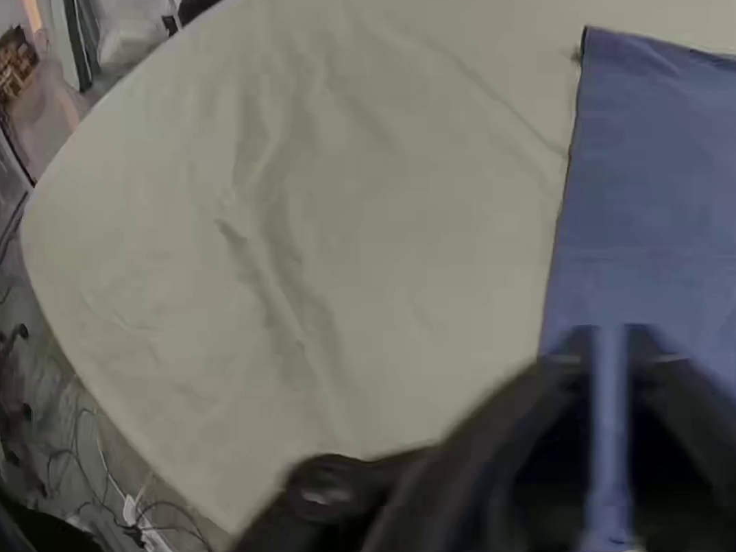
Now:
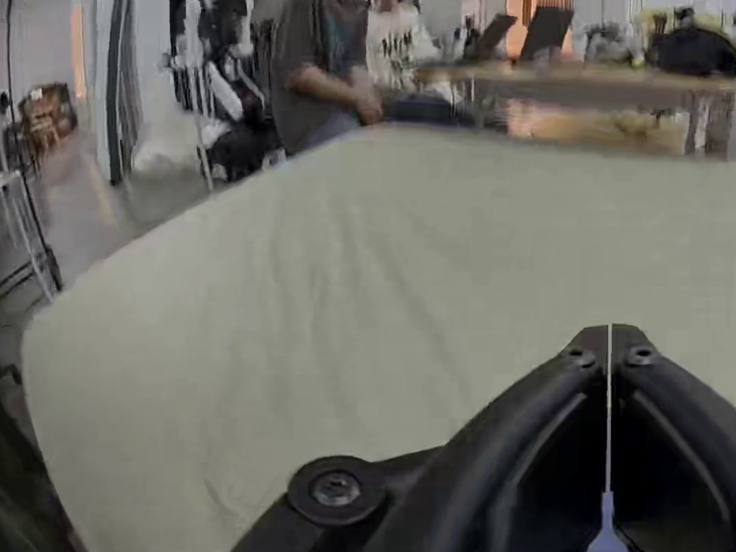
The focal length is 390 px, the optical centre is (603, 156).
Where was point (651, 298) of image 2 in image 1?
[645, 32]
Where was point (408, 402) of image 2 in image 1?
[432, 100]
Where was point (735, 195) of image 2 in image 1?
out of view
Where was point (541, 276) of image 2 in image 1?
[544, 13]
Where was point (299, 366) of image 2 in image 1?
[321, 95]
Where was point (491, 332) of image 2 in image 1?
[504, 48]
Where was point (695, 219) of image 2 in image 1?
out of view
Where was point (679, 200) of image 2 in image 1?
out of view
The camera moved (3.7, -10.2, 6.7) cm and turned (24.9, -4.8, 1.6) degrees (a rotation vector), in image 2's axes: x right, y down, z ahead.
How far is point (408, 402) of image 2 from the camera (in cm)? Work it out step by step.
Same point in image 1: (432, 100)
Lens distortion: too large to triangulate
Depth by eye ≈ 24.5 cm
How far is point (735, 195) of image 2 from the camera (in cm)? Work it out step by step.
Same point in image 1: out of view, so can't triangulate
Depth by eye ≈ 70.4 cm
